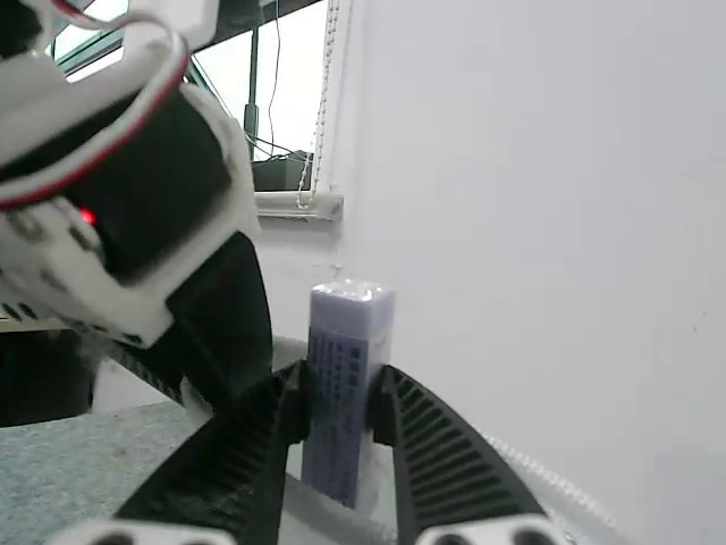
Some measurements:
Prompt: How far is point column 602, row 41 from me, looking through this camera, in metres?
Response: Approx. 0.408 metres.

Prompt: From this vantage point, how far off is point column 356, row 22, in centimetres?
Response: Approx. 59.8 centimetres.

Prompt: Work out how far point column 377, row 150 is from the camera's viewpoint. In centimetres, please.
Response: Approx. 56.5 centimetres.

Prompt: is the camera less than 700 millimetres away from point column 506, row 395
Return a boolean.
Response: True

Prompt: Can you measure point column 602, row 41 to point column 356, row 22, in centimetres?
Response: Approx. 29.8 centimetres.

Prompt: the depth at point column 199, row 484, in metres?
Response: Approx. 0.083 metres.

